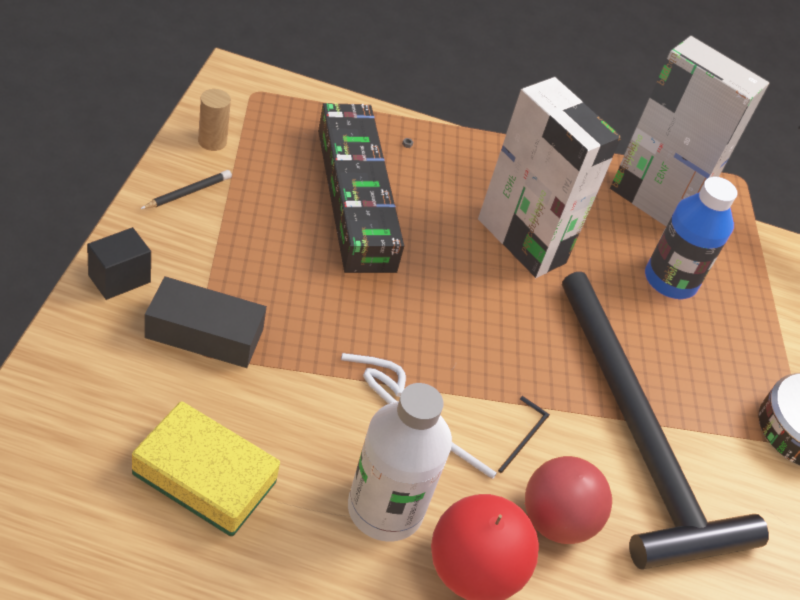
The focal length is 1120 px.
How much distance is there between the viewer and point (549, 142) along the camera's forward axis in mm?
968

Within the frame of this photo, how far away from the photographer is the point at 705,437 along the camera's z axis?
3.172 ft

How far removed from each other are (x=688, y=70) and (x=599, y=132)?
5.46 inches

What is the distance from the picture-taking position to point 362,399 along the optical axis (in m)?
0.926

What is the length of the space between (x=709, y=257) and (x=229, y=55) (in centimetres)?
54.1

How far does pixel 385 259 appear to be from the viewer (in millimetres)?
1008

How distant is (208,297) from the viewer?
925 mm

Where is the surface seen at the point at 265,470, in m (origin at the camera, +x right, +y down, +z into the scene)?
(-0.100, 0.127, 0.830)

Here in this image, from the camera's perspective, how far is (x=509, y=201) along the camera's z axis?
41.02 inches

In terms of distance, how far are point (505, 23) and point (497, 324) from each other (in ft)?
5.505

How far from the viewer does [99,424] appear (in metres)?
0.865

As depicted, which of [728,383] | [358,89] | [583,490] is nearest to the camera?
[583,490]

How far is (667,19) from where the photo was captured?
8.798 ft

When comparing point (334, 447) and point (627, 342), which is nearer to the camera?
point (334, 447)

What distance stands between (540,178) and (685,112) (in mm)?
169

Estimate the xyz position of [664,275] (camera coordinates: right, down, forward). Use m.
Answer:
(0.250, -0.023, 1.057)

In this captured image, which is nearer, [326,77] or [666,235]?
[666,235]

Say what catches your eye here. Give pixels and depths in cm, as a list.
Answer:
- hammer [657, 454]: 91.4 cm
